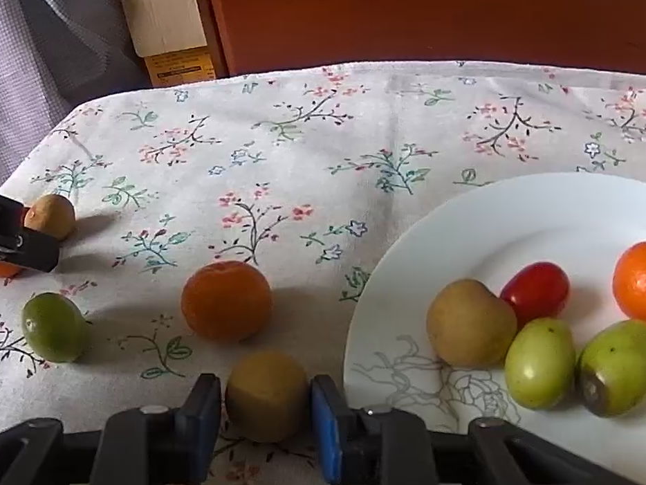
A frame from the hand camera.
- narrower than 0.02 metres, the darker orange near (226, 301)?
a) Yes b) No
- b
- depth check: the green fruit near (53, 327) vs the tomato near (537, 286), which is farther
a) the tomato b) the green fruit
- b
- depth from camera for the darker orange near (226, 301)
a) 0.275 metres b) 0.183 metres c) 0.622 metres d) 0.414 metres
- b
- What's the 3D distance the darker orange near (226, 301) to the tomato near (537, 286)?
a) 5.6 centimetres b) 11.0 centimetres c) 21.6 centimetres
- b
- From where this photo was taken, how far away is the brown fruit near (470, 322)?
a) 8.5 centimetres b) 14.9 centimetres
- b
